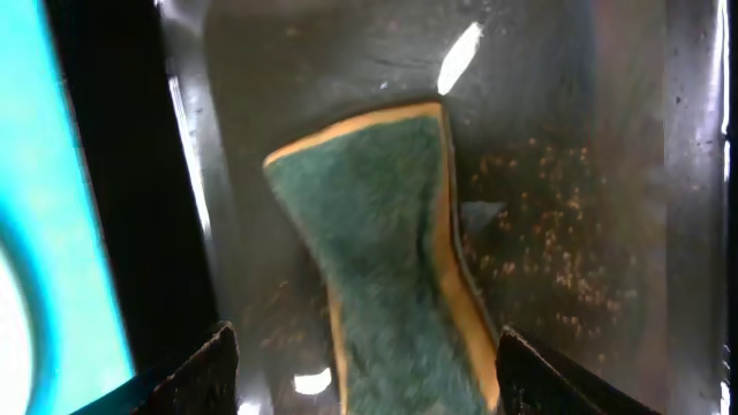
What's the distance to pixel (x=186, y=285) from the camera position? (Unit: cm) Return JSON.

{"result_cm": 13.2}

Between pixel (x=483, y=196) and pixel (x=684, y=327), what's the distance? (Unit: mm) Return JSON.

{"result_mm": 80}

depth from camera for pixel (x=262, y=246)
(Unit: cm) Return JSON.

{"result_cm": 13.9}

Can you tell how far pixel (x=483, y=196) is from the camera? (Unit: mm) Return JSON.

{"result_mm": 126}

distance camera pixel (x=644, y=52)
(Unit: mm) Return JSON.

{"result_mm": 113}

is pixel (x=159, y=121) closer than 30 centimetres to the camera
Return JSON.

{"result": true}

